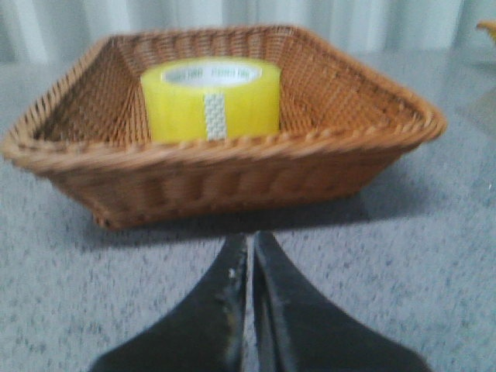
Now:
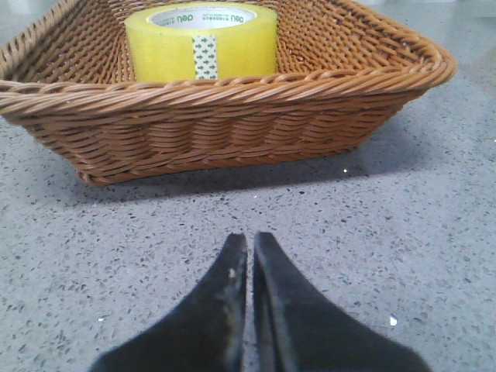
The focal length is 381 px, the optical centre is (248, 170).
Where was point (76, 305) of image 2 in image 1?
[93, 348]
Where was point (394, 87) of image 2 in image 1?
[389, 143]
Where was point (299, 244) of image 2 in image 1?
hidden
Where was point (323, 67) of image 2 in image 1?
[324, 117]
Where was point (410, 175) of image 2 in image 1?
[409, 220]
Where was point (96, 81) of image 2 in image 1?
[112, 131]
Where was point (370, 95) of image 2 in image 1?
[366, 150]
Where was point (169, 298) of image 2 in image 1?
hidden
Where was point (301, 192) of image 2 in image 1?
[306, 237]
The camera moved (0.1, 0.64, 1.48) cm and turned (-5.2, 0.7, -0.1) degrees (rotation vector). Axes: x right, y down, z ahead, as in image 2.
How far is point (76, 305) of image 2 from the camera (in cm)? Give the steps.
Same point in image 1: (93, 348)
Lens distortion: small
With the camera's turn undone = (93, 348) rotated by (5.2, -0.7, 0.1) degrees = (93, 308)
Parallax in x = 93 - 76 = 17 px
Pixels from centre = 93 - 248 = -155 px
Depth = (focal length × move right - pixels from centre × move ahead) / parallax = (381 × 0.1 - (-155) × 1.48) / 17 = (38.1 - (-229.4)) / 17 = 267.5 / 17 = 15.7 cm
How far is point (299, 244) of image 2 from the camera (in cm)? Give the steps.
Same point in image 1: hidden, so can't triangulate
Depth by eye ≈ 18.0 cm
